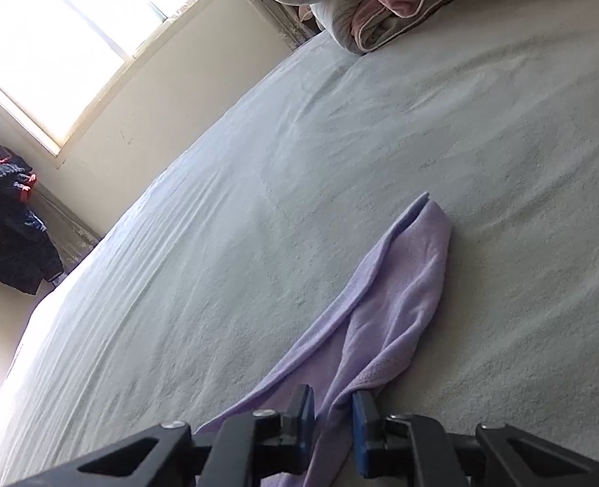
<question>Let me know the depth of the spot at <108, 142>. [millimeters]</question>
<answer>2201</answer>
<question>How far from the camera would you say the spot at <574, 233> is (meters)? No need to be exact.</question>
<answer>0.14</answer>
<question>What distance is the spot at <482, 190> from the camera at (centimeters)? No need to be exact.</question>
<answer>20</answer>
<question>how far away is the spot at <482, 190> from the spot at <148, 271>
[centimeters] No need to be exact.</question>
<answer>48</answer>
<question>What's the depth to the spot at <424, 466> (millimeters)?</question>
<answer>66</answer>
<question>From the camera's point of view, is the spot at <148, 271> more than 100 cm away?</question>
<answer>no</answer>
